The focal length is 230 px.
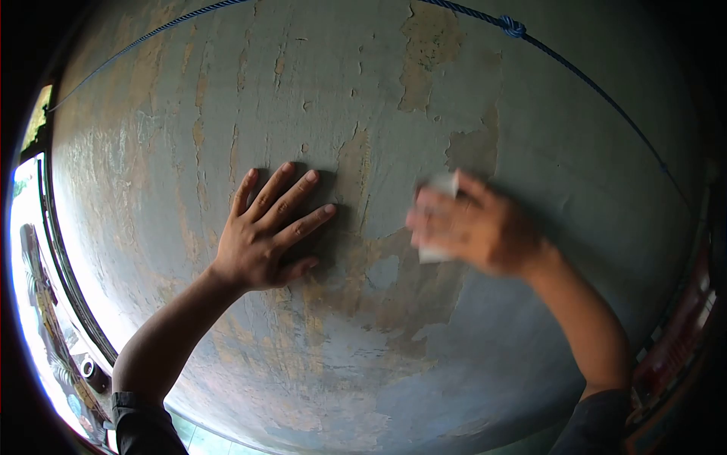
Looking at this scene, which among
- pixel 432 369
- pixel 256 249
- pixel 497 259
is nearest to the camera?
pixel 497 259

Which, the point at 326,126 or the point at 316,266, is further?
the point at 316,266

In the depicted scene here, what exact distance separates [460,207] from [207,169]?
310mm

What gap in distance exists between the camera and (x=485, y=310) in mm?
328

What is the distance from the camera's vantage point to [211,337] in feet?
1.214

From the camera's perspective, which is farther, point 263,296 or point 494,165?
point 263,296

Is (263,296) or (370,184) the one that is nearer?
(370,184)

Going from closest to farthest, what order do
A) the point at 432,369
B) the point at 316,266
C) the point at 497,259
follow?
the point at 497,259 < the point at 316,266 < the point at 432,369

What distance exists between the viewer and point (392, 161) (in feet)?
0.790

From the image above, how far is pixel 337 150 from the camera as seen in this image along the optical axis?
0.235 meters

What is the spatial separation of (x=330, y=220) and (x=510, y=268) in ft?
0.700

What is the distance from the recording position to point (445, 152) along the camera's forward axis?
0.235m

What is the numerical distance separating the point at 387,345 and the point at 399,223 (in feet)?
0.713

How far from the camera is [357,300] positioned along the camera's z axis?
0.317m

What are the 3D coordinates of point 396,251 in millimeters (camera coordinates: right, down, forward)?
(35, 19, 287)

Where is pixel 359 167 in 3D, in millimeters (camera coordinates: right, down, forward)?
(-10, -73, 244)

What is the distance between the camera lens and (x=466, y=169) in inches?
9.54

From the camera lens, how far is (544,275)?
210 millimetres

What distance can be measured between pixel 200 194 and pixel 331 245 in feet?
0.638

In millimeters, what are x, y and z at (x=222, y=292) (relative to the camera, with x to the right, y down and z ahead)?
(-179, 69, 242)

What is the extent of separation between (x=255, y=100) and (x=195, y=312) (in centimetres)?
25.9

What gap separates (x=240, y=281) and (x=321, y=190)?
0.483ft

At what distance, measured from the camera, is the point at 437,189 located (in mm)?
250
